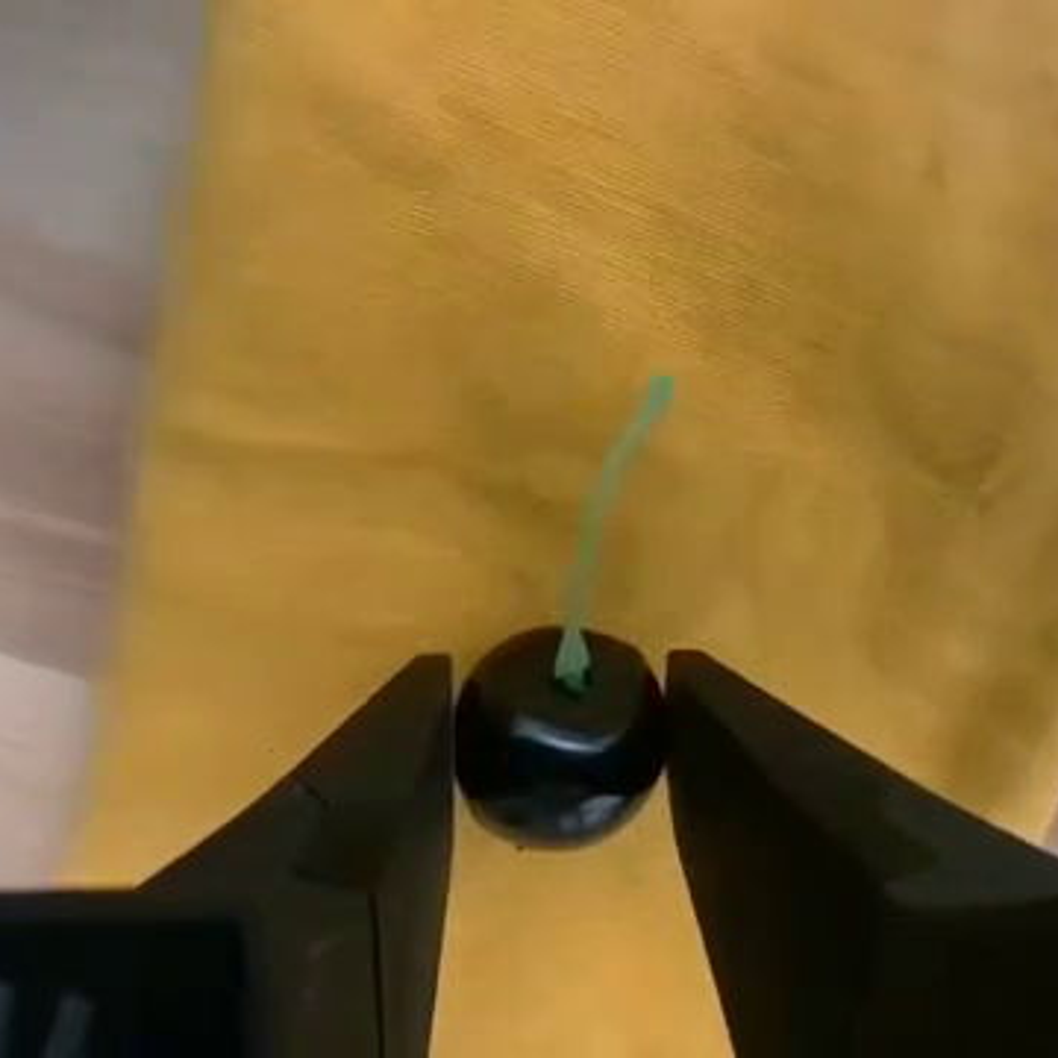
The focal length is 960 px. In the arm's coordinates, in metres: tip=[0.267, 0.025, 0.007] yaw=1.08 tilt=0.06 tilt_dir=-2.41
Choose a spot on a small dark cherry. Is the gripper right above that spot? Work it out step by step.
Small dark cherry: at (556, 745)
Spot straight below the gripper: (572, 695)
Offset right in the image ≈ -0.002 m
Offset up in the image ≈ -0.001 m
Image right, in the arm's axes = (cos(yaw), sin(yaw)) = (cos(1.08), sin(1.08)) = (0.471, 0.882)
Image up, in the arm's axes = (-sin(yaw), cos(yaw)) = (-0.882, 0.471)
Move = offset right × image right + offset up × image up = -0.002 × (0.471, 0.882) + (-0.001) × (-0.882, 0.471) = (0.000, -0.002) m
New position = tip + move = (0.267, 0.025) + (0.000, -0.002) = (0.267, 0.023) m
Length of the move = √(0.000² + (-0.002)²) = 0.002 m
Lined up (within 0.02 m)? 0.002 < 0.02, so yes
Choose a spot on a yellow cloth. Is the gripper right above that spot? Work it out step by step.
Yellow cloth: at (756, 351)
Spot straight below the gripper: (572, 695)
Offset right in the image ≈ 0.020 m
Offset up in the image ≈ 0.038 m
Image right, in the arm's axes = (cos(yaw), sin(yaw)) = (cos(1.08), sin(1.08)) = (0.471, 0.882)
Image up, in the arm's axes = (-sin(yaw), cos(yaw)) = (-0.882, 0.471)
Move = offset right × image right + offset up × image up = 0.020 × (0.471, 0.882) + 0.038 × (-0.882, 0.471) = (-0.024, 0.036) m
New position = tip + move = (0.267, 0.025) + (-0.024, 0.036) = (0.243, 0.061) m
Length of the move = √((-0.024)² + 0.036²) = 0.043 m
Lined up (within 0.02 m)? 0.043 ≥ 0.02, so no
